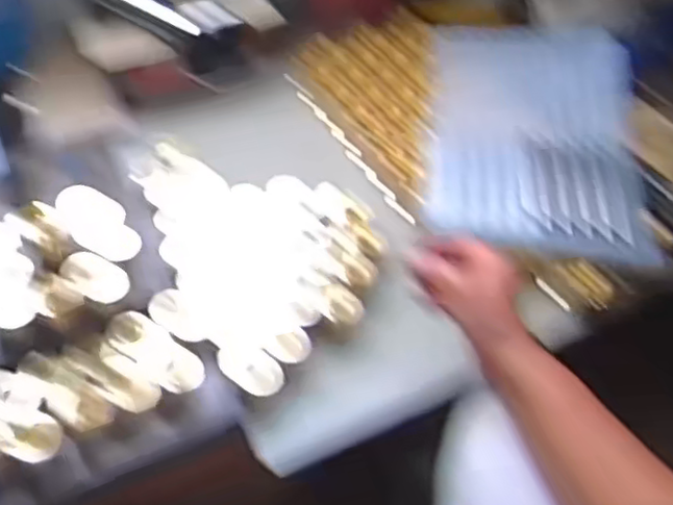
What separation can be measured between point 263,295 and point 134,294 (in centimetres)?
13.5

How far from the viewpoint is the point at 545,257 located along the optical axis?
0.788 m

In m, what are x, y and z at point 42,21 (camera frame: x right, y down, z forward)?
(-0.371, -0.290, 0.821)

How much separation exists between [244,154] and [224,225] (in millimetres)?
231

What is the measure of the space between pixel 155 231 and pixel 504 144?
1.349 feet

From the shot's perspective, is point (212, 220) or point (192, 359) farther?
point (212, 220)

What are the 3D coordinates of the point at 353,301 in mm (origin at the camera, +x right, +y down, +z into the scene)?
(12, 44, 756)

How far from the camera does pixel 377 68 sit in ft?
3.222

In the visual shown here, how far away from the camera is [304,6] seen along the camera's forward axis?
1114 millimetres

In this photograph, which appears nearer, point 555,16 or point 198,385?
point 198,385

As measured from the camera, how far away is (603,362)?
949mm

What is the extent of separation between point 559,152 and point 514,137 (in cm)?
5.0

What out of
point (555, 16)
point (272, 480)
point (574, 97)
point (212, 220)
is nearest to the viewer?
point (272, 480)

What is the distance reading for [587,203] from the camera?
0.804 meters

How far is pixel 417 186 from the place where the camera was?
2.807 ft

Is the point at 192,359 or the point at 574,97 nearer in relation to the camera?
the point at 192,359

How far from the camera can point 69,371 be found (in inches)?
25.12

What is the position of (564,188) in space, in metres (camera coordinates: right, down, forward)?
(0.238, -0.076, 0.822)

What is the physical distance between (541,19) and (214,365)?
2.297 feet

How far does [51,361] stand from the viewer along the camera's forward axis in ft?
2.088

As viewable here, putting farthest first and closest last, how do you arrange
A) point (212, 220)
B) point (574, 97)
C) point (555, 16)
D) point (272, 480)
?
1. point (555, 16)
2. point (574, 97)
3. point (212, 220)
4. point (272, 480)

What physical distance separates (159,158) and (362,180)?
0.818 ft

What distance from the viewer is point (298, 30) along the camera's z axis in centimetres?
113.6
